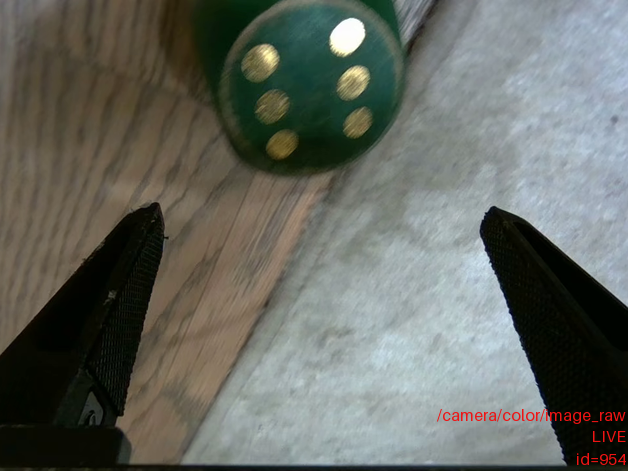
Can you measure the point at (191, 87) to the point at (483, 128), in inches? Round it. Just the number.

5

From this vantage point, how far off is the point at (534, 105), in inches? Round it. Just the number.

8

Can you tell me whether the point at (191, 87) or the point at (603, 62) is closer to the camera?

point at (191, 87)

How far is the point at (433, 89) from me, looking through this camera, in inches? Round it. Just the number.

7

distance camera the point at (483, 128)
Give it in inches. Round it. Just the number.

8

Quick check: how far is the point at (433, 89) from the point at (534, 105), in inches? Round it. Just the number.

2

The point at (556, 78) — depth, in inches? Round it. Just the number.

8

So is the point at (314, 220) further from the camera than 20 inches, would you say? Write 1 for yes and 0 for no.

0

